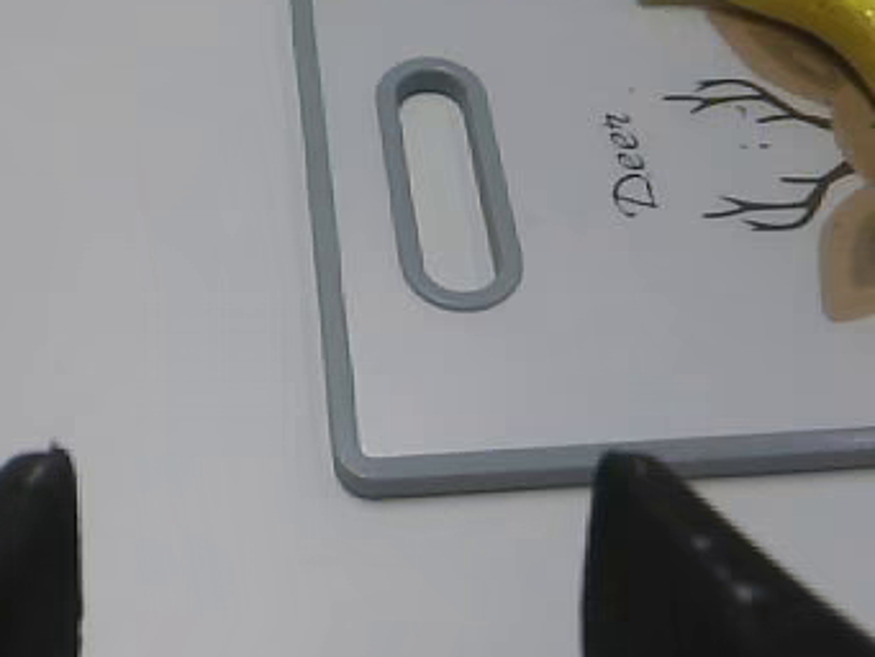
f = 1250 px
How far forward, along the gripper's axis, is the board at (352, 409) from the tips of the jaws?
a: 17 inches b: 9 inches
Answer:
b: 9 inches
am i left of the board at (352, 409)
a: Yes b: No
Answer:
a: Yes
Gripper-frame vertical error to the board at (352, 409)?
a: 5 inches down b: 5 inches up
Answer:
a: 5 inches down
